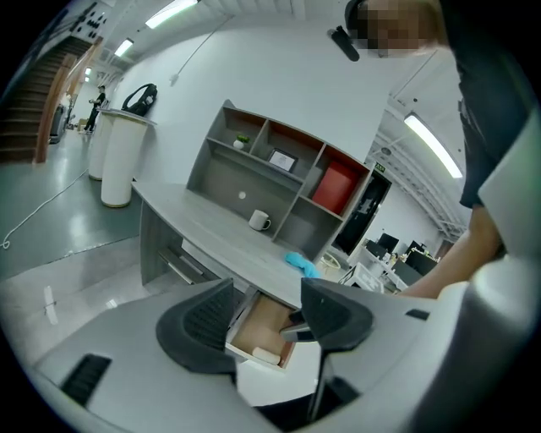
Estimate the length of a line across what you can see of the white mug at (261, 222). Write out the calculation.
True span ≈ 12.4 cm
Endpoints: (251, 217), (270, 226)
Span in pixels = √((270 - 251)² + (226 - 217)²) = 21 px
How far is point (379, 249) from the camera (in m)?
2.271
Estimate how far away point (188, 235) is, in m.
0.368
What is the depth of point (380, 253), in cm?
219.8
